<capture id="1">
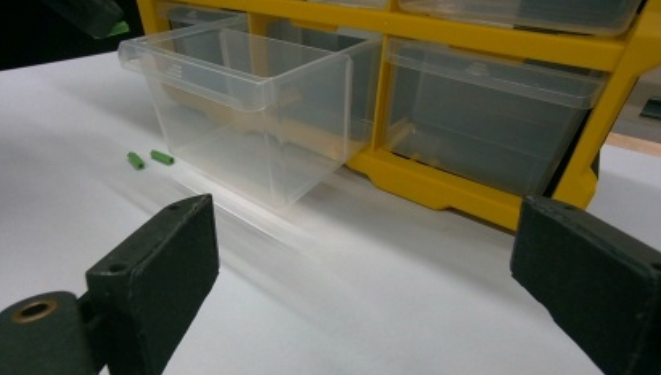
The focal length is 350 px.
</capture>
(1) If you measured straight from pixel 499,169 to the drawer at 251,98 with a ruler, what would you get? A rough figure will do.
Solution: 16 cm
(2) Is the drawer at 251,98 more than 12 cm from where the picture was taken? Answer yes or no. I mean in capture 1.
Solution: Yes
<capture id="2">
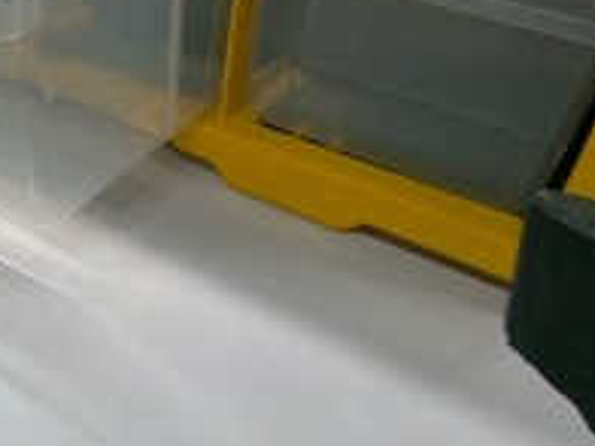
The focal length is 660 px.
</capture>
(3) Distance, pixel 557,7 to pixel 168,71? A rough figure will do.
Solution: 12 cm
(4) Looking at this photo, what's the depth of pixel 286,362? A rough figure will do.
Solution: 20 cm
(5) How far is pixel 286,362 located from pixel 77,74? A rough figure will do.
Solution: 10 cm
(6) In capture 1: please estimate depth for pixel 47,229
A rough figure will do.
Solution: 22 cm
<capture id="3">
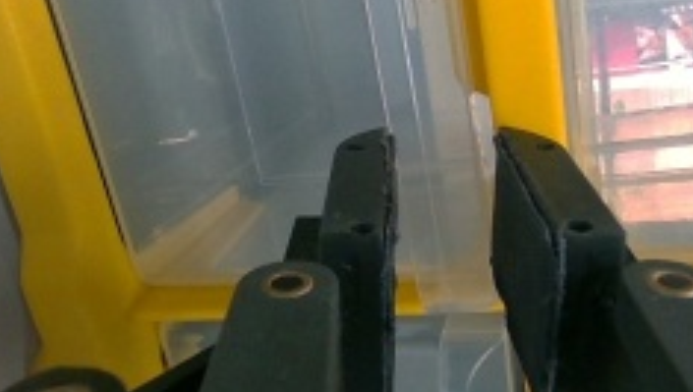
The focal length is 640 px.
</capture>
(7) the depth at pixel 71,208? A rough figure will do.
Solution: 12 cm
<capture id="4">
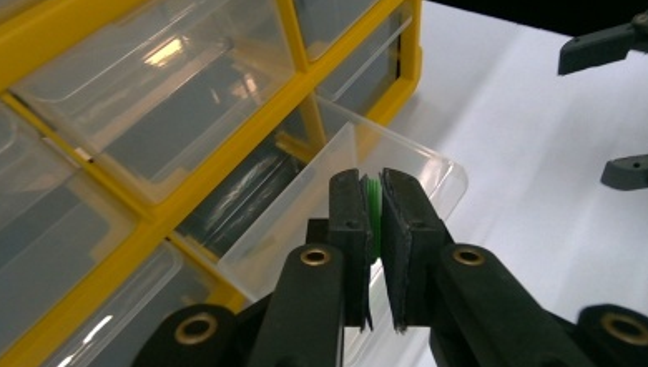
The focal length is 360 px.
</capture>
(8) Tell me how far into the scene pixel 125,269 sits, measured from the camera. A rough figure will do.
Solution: 17 cm
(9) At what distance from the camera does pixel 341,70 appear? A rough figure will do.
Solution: 24 cm
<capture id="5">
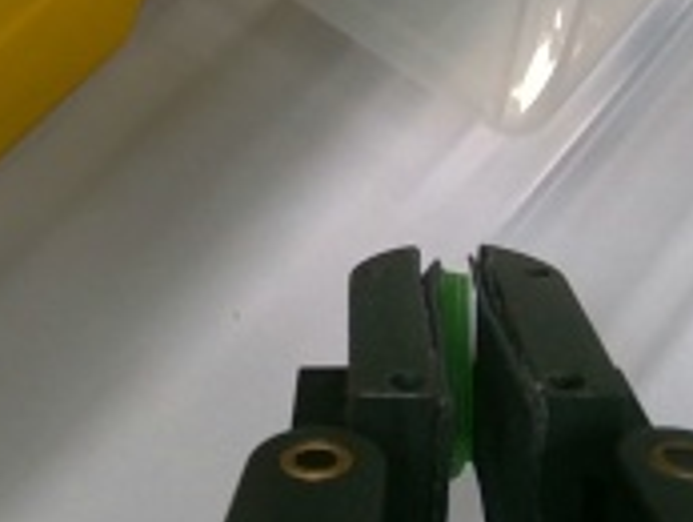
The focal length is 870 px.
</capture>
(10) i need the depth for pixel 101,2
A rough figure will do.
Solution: 17 cm
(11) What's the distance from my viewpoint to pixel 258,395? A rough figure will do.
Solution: 15 cm
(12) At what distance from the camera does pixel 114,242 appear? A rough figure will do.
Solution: 16 cm
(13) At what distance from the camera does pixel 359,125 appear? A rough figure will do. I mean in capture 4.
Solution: 22 cm
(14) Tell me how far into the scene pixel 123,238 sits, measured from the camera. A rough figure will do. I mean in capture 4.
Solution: 17 cm
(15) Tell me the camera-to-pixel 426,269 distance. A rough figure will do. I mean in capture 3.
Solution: 10 cm
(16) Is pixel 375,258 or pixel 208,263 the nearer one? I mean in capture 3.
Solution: Pixel 375,258
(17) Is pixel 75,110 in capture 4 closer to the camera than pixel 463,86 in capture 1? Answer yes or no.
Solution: Yes
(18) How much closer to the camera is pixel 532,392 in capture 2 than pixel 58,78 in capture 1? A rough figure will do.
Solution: 25 cm
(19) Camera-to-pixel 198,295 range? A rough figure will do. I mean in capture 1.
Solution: 8 cm
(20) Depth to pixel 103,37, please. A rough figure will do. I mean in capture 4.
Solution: 12 cm
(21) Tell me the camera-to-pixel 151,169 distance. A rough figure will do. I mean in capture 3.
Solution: 12 cm
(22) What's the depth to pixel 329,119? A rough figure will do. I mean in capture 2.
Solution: 25 cm
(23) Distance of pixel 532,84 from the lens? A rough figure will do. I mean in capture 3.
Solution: 9 cm
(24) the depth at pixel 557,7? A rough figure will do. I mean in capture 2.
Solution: 19 cm
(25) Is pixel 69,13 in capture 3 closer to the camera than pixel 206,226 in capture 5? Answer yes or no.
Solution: Yes
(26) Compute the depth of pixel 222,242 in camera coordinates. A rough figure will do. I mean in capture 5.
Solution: 16 cm
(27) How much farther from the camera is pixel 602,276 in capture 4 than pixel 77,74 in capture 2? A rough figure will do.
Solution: 6 cm
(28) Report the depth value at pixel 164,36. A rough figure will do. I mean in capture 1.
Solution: 23 cm
